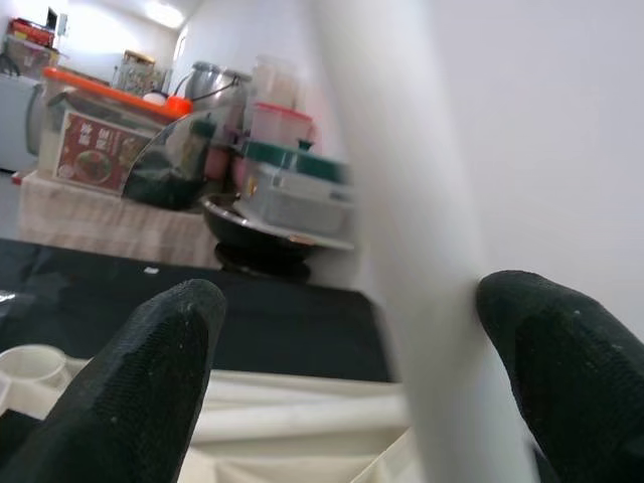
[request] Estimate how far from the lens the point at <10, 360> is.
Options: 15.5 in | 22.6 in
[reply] 15.5 in
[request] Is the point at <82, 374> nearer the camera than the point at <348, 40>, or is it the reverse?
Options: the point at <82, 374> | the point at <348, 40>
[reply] the point at <82, 374>
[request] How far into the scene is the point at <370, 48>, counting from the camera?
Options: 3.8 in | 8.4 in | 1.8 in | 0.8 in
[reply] 3.8 in
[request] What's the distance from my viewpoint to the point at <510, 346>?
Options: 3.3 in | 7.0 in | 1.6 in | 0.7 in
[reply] 3.3 in
